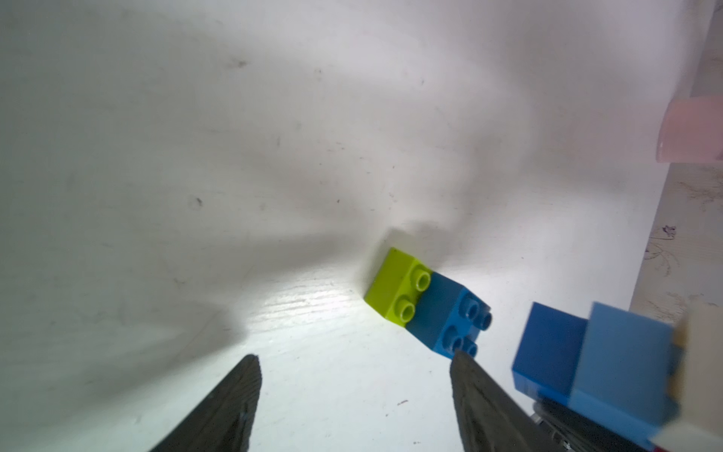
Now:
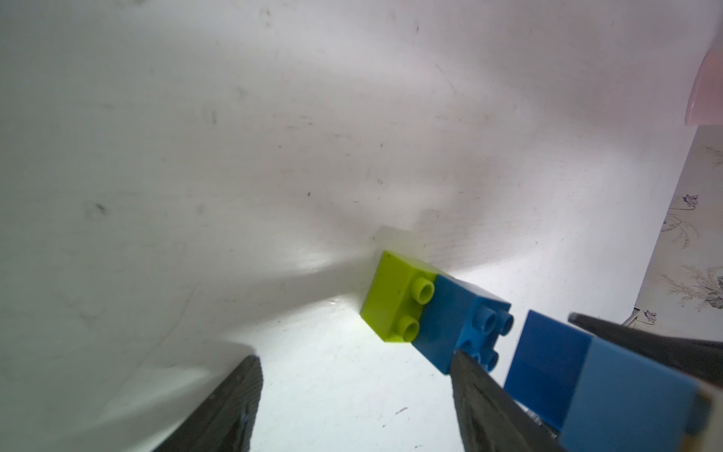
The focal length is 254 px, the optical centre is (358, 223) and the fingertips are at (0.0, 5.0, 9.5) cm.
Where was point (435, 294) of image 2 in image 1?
[430, 284]
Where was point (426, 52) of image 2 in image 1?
[429, 98]
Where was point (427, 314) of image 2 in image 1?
[422, 302]
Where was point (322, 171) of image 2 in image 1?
[349, 184]
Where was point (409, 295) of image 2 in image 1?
[410, 282]
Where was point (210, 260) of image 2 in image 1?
[264, 246]
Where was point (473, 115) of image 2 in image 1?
[465, 146]
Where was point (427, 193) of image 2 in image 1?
[427, 207]
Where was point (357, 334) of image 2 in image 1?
[368, 323]
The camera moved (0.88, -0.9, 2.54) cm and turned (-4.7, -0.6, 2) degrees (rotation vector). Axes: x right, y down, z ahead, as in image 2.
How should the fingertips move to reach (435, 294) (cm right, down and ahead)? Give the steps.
Match in image 1: (430, 284)
Lens distortion: small
Without the rotation = (430, 284) rotated by (4.7, 0.6, -2) degrees = (433, 260)
Shift in y = 260 − 294 = -34 px
Pixels from centre = 260 − 223 = 37 px
Depth = (focal length × move down − pixels from centre × move ahead) ÷ shift = (254 × (-0.9) − 37 × 2.54) ÷ (-34) = (-228.6 − 93.98) ÷ (-34) = -322.58 ÷ (-34) = 9.5 cm
Right of the camera ≈ 2.9 cm
Down from the camera ≈ 2.5 cm
From the fingertips = (right, down, depth) − fingertips = (2.9, 2.5, 9.5) − (0.0, 5.0, 9.5) = (2.9, -2.5, 0.0) cm
Between the fingers? no
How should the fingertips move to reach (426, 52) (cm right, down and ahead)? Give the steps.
Match in image 1: (429, 98)
Lens distortion: small
Without the rotation = (429, 98) rotated by (4.7, 0.6, -2) degrees = (430, 68)
Shift in y = 68 − 52 = 16 px
Pixels from centre = 68 − 223 = -155 px
Depth = (focal length × move down − pixels from centre × move ahead) ÷ shift = (254 × (-0.9) − (-155) × 2.54) ÷ 16 = (-228.6 − (-393.7)) ÷ 16 = 165.1 ÷ 16 = 10.3 cm
Right of the camera ≈ 2.8 cm
Down from the camera ≈ -6.5 cm
From the fingertips = (right, down, depth) − fingertips = (2.8, -6.5, 10.3) − (0.0, 5.0, 9.5) = (2.8, -11.5, 0.8) cm
Between the fingers? no
